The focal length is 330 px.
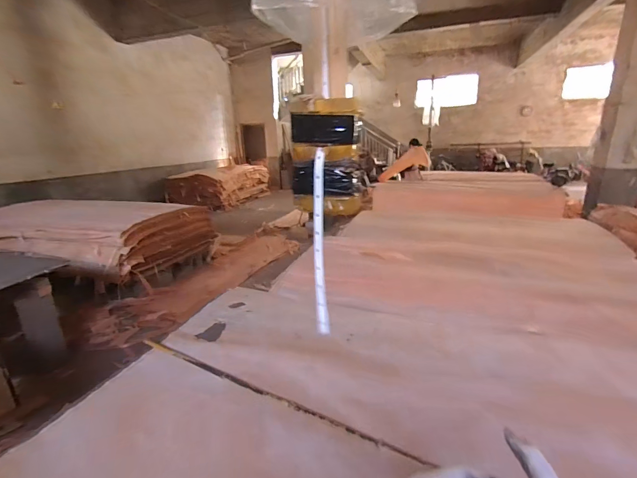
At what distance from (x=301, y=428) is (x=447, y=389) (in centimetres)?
45.7

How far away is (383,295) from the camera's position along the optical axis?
2.352 metres

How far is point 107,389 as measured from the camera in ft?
3.608

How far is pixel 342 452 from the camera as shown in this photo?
80.6cm

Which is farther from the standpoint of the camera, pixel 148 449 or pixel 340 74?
pixel 148 449

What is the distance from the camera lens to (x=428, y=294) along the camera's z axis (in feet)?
7.524

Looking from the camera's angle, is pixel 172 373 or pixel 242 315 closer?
pixel 172 373

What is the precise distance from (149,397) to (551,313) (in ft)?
6.918

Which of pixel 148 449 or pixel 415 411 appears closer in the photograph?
pixel 148 449

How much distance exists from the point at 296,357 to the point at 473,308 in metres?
1.425

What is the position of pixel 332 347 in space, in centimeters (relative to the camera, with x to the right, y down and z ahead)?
(5.1, 40.1, 119.1)

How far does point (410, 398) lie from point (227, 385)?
1.888ft

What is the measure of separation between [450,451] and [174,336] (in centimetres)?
110.9

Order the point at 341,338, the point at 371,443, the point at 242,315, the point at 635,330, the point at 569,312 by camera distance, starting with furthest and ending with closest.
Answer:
the point at 569,312, the point at 635,330, the point at 242,315, the point at 341,338, the point at 371,443

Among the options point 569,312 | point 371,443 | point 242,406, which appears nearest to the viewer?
point 371,443

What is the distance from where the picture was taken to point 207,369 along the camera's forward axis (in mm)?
1119

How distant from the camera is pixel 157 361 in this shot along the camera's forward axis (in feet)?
3.931

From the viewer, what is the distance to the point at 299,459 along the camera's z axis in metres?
0.801

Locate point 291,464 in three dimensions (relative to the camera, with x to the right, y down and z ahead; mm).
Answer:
(-66, 549, 789)

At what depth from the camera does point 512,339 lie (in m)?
1.281

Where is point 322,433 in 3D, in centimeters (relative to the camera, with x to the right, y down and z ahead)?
(1.1, 51.1, 85.1)

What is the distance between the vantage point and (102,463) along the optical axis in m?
0.837

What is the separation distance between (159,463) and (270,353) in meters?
0.446
